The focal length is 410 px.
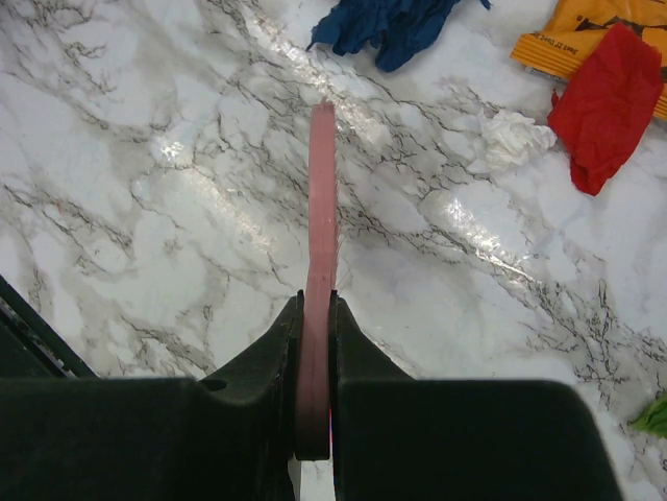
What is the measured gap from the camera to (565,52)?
9.72 inches

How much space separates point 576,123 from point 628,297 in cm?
13.0

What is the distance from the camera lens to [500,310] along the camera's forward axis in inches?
11.91

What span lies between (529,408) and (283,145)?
0.290m

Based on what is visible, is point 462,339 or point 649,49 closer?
point 649,49

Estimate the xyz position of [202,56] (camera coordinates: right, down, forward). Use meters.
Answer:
(-0.101, -0.148, 0.306)

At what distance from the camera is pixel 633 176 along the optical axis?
276 millimetres

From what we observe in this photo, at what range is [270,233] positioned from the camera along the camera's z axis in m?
0.320

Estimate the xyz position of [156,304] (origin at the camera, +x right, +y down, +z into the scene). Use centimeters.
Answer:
(-15.1, 4.3, 34.4)

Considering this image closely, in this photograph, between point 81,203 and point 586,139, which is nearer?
point 586,139

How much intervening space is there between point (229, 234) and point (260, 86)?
0.115 meters

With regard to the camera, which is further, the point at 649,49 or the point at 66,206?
the point at 66,206

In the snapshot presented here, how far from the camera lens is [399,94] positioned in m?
0.290

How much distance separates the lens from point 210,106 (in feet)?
1.022

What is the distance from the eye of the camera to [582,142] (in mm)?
262

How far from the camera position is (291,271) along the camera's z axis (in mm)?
322

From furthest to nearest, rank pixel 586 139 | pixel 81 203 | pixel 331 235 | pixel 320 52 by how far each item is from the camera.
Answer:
pixel 81 203
pixel 320 52
pixel 586 139
pixel 331 235

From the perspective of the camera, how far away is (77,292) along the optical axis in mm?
354

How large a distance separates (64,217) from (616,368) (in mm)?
454

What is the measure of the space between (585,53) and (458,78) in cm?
7.6

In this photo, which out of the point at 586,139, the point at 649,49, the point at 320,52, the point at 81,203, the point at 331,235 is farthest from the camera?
the point at 81,203

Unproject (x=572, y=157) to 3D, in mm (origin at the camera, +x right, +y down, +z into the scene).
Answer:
(158, -64, 271)
